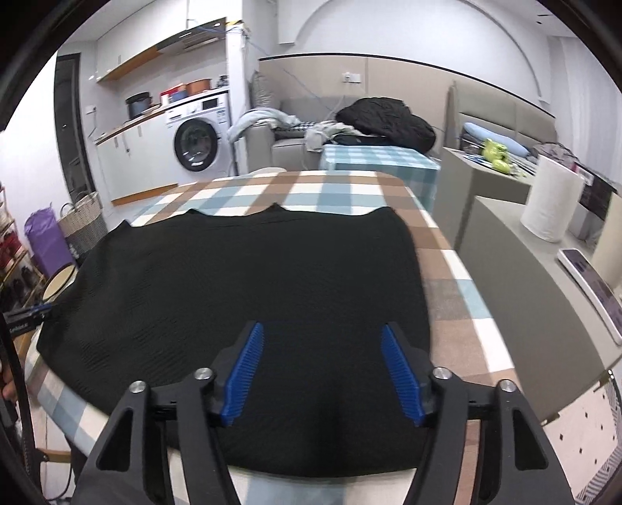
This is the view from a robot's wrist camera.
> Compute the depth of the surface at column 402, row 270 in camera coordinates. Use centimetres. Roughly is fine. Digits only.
29
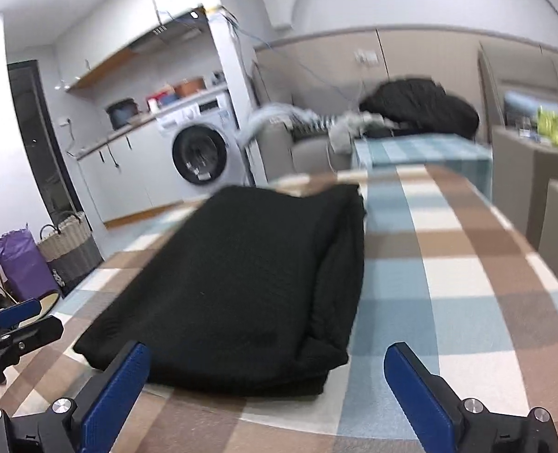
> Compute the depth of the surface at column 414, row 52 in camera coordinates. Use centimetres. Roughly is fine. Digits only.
231
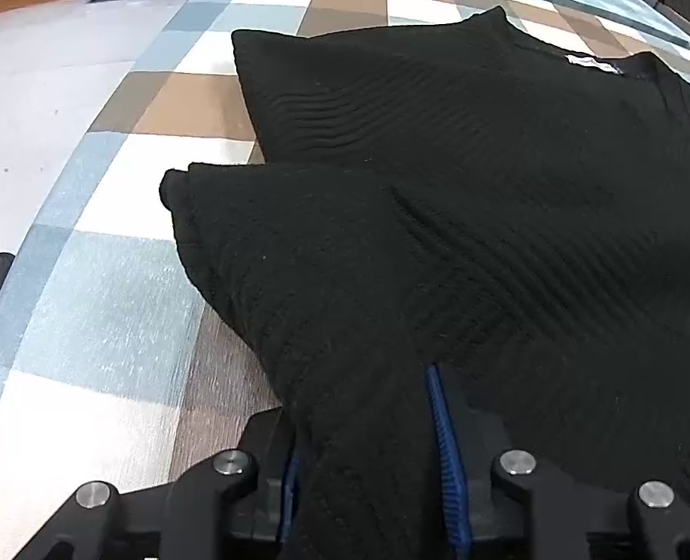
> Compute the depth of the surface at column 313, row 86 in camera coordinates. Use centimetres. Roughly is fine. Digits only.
26
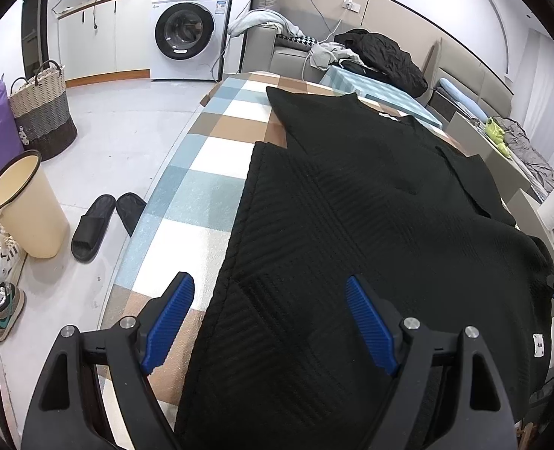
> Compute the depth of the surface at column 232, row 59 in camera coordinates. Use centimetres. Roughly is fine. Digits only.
180
